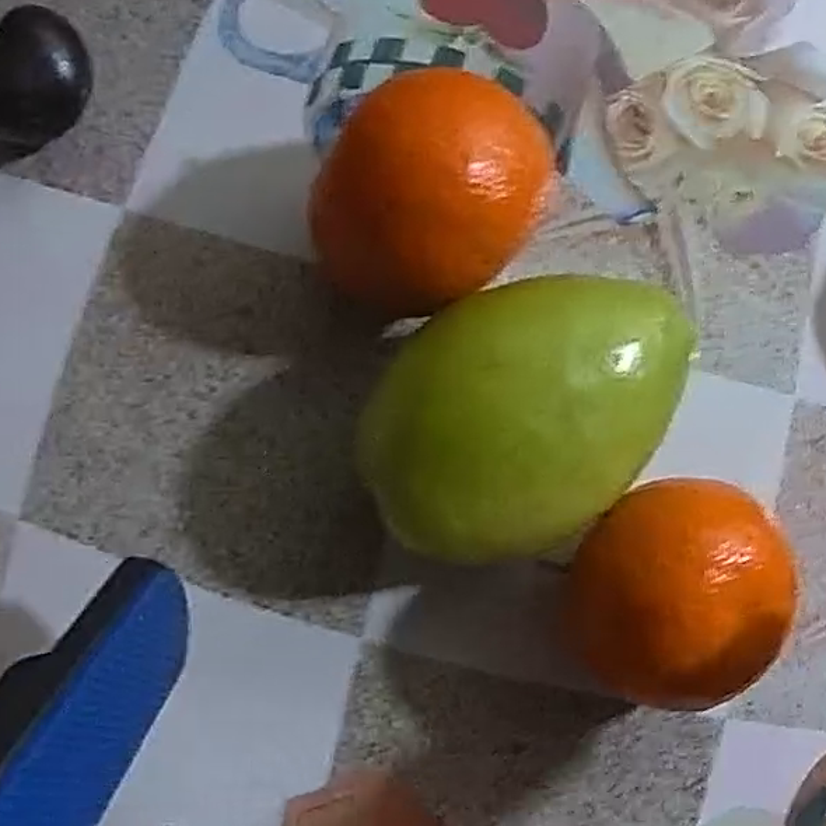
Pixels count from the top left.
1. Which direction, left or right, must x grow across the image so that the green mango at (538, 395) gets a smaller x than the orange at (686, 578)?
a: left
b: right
b
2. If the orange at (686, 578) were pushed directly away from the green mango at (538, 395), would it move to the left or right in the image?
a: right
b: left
a
